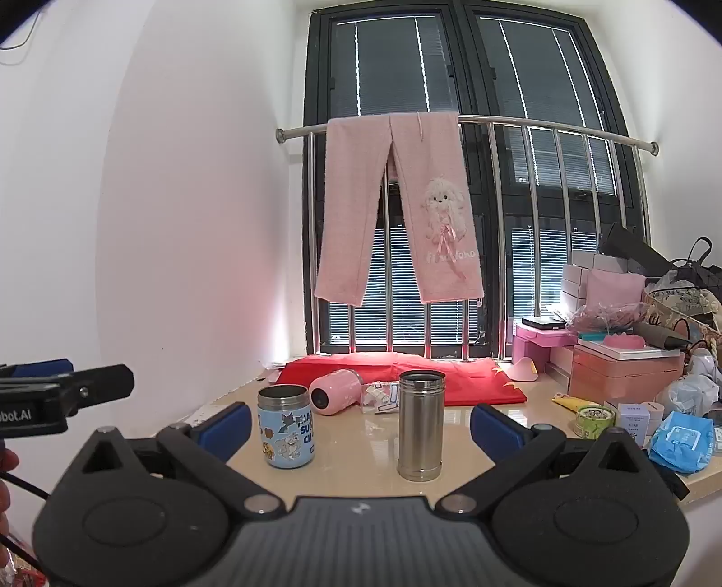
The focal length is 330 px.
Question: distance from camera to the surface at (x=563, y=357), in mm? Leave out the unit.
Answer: 811

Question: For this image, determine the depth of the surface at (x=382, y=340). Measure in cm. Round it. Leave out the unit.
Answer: 122

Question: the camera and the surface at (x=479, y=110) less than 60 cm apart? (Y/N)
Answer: N

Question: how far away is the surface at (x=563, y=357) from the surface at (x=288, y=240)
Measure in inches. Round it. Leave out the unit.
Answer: 42

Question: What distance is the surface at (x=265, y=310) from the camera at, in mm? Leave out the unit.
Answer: 1103

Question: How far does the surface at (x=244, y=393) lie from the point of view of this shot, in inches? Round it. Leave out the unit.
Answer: 34

